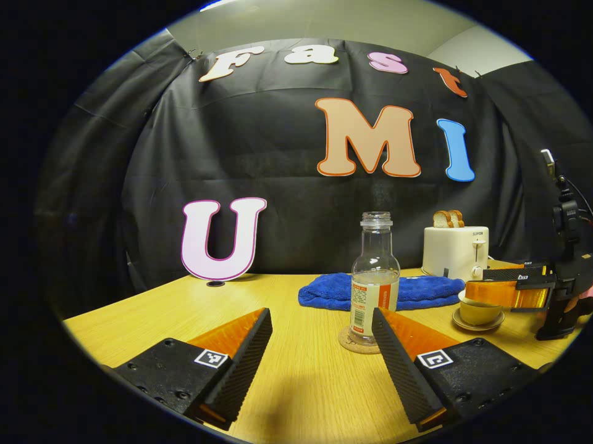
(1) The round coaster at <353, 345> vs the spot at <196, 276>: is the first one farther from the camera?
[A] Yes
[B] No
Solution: B
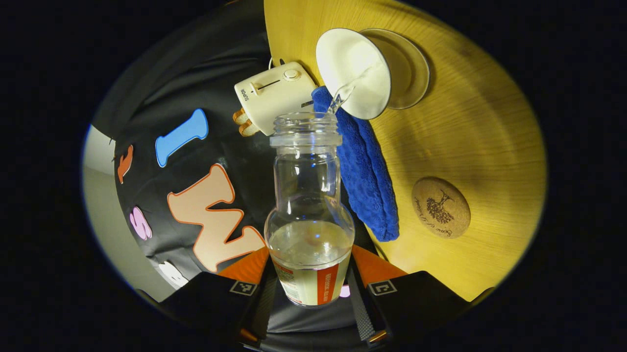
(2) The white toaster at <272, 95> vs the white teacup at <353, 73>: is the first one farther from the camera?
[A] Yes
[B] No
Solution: A
